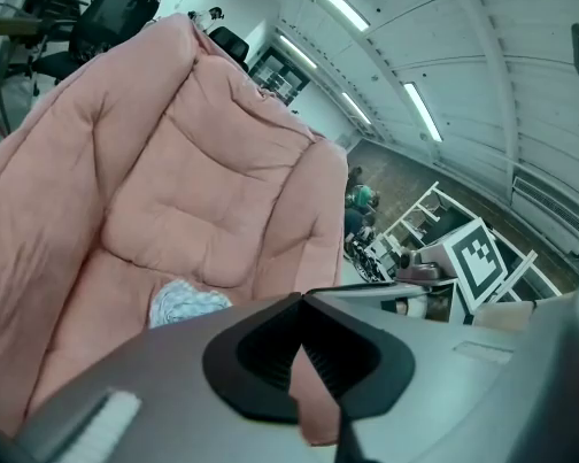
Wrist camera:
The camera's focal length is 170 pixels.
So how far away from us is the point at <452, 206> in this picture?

About 2.28 meters

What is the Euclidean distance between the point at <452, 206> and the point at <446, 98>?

About 1.81 meters

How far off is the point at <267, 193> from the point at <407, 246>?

About 3.18 meters

